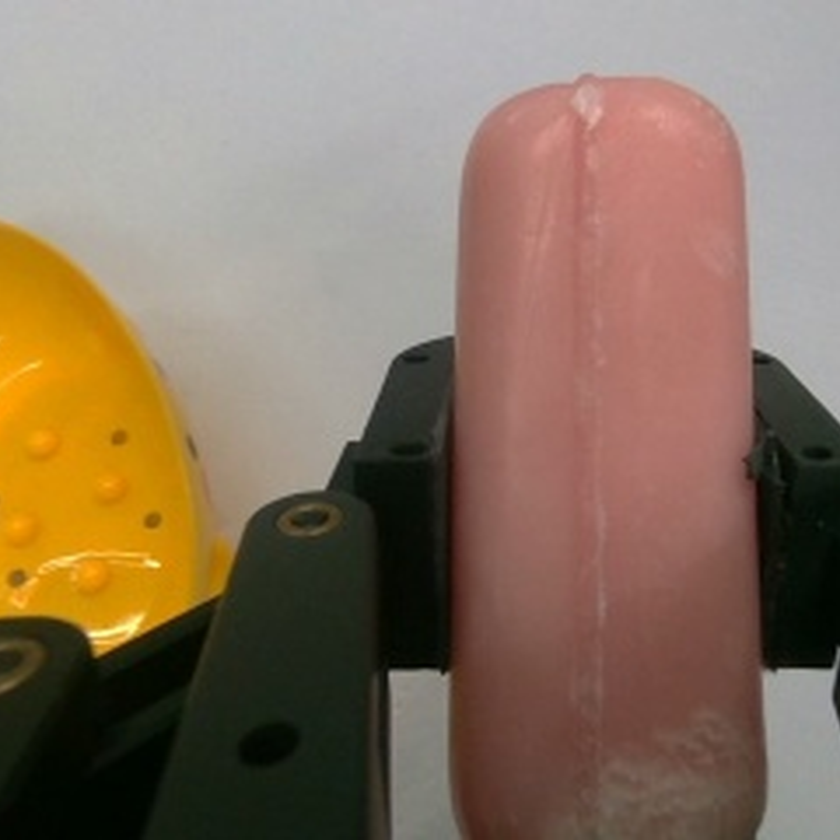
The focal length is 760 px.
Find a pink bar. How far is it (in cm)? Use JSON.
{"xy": [607, 726], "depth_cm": 7.3}
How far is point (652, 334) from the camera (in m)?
0.08
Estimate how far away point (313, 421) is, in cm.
21.7
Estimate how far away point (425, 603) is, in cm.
8.3
